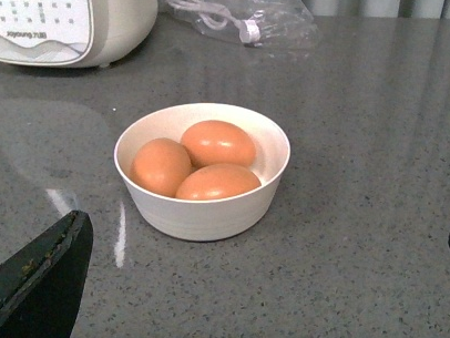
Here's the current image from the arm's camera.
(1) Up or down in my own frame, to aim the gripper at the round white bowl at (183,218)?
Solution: down
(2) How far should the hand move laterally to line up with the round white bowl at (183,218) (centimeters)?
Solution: left: 3.5 cm
